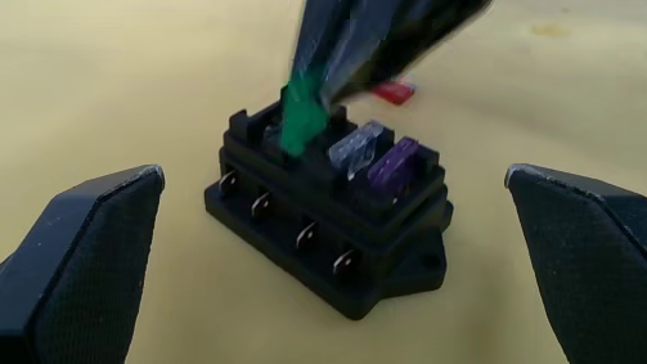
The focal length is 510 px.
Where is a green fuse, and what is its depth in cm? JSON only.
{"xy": [299, 115], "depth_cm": 13.2}
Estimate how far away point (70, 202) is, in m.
0.076
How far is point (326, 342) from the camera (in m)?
0.131
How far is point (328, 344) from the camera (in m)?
0.131
